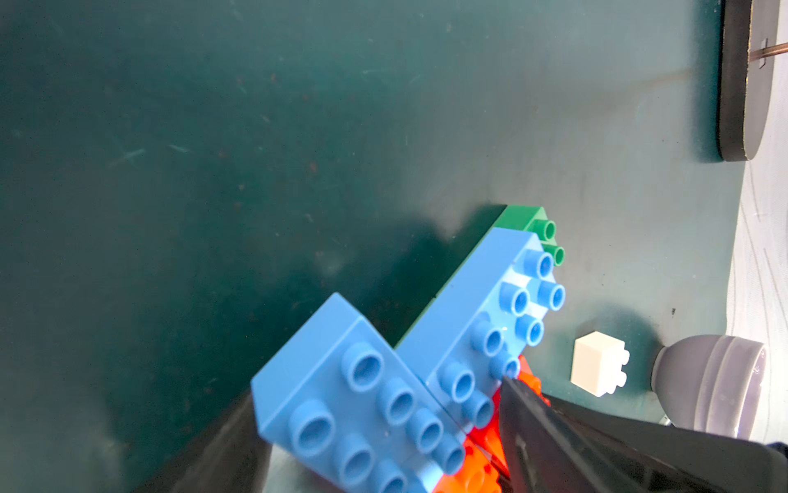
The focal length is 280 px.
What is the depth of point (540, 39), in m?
0.144
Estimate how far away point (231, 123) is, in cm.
8.0
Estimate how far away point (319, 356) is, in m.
0.066
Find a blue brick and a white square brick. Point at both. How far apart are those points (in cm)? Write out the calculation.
Blue brick: pixel (463, 344), depth ≈ 8.8 cm
White square brick: pixel (600, 356), depth ≈ 18.9 cm
Offset in the image plane ≈ 12.8 cm
Depth offset = 18.9 − 8.8 = 10.1 cm
Straight-line distance = √(offset in the image plane² + depth offset²) = √(12.8² + 10.1²) = 16.3 cm
